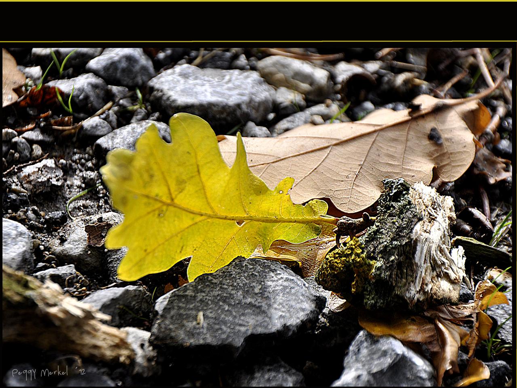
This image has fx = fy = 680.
A straight line from the yellow oak leaf near (197, 204) to the dead brown leaf near (368, 150) would be 3.4 in long.
In the real world, the longest dimension of the yellow oak leaf near (197, 204) is about 2.9 in.
The real-world distance between the piece of bark near (401, 253) and the flat gray rock near (234, 309) is approximately 2.2 in.
Width-wise, the piece of bark near (401, 253) comes in at 1.8 in.
